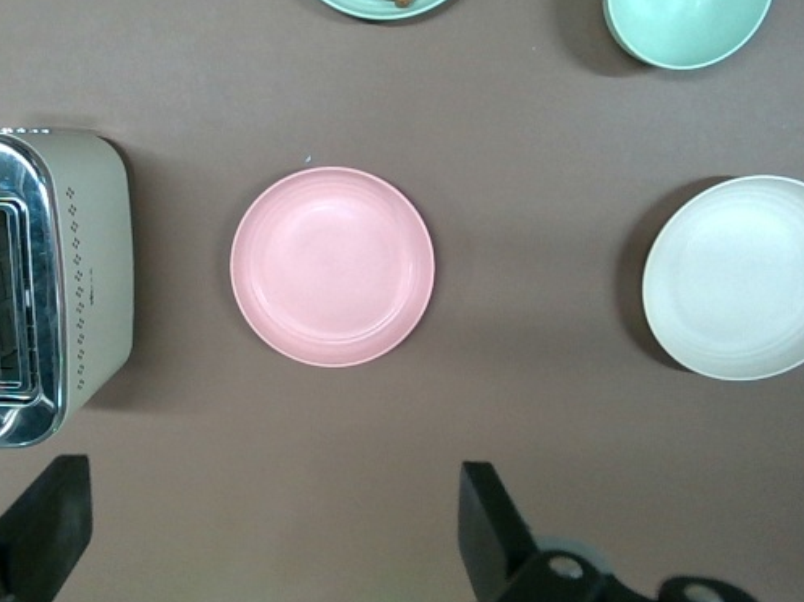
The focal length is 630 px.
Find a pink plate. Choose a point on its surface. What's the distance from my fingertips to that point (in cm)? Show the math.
Where the fingertips would meet: pixel (276, 494), depth ≈ 16.4 cm
Pink plate: pixel (330, 267), depth ≈ 63.0 cm
Forward = object depth - fingertip depth = 63.0 - 16.4 = 46.6 cm
Right of the fingertips ≈ 2.6 cm
Down from the fingertips ≈ -5.2 cm
Distance = √(forward² + right² + down²) = √(46.6² + 2.6² + (-5.2)²) = 47.0 cm
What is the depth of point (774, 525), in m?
0.650
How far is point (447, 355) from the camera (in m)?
0.641
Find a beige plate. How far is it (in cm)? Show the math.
Pixel: (738, 277)
Edge pixels: (734, 178), (734, 381)
Span in the image = 381 - 178 = 203 px
Actual span ≈ 19.3 cm
Distance = focal length · actual span / span in the image = 630 · 19.3 / 203 = 59.9 cm
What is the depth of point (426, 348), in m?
0.642
